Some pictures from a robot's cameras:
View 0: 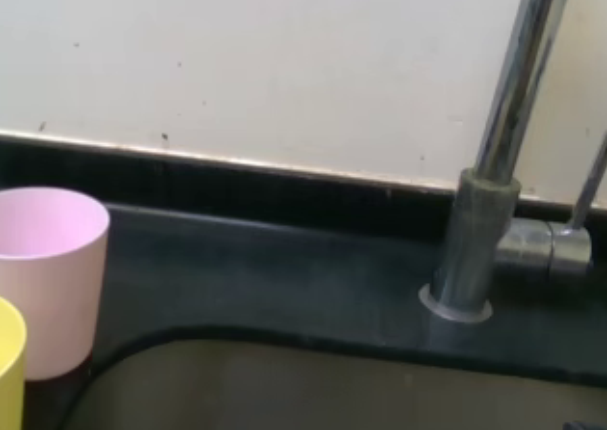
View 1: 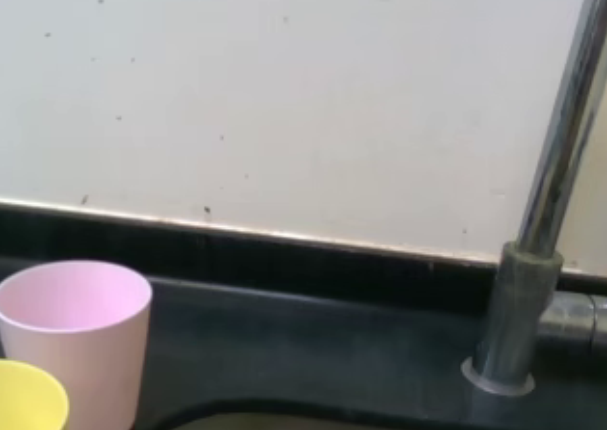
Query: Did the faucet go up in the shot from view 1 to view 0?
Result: yes
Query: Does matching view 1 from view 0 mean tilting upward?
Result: yes
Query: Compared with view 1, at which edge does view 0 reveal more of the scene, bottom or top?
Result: bottom
